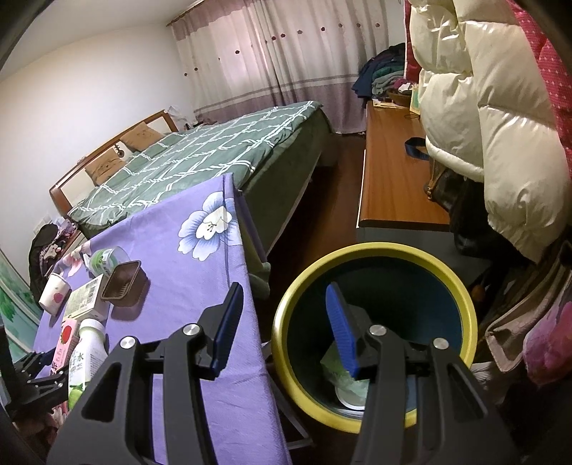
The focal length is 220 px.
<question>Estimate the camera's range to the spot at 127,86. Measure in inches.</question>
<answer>71in</answer>
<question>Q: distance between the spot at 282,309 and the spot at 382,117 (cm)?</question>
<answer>133cm</answer>
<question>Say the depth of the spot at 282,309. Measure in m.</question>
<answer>0.24m</answer>
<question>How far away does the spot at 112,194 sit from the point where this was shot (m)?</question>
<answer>1.48m</answer>
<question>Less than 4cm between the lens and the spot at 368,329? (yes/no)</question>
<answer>no</answer>
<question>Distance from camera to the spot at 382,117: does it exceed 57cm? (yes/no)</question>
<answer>yes</answer>
